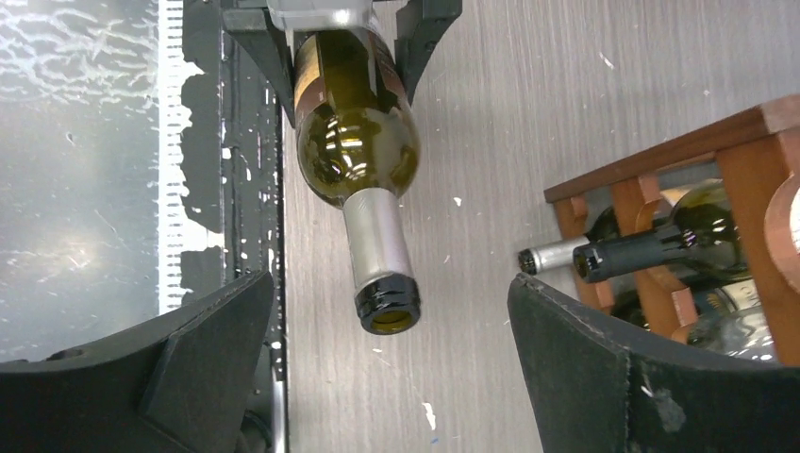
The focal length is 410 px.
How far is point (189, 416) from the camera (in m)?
0.092
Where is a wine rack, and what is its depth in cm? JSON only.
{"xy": [751, 141], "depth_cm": 20.8}
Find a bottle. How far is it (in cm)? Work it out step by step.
Pixel: (357, 129)
Edge pixels: (317, 194), (418, 163)
Apparent size = √((418 - 317)² + (194 - 163)²) = 106 px
Real size ≈ 5.9 cm
Distance from the camera = focal length · real size / apparent size = 410 · 5.9 / 106 = 22.8 cm
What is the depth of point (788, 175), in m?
0.198
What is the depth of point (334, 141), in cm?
21.5
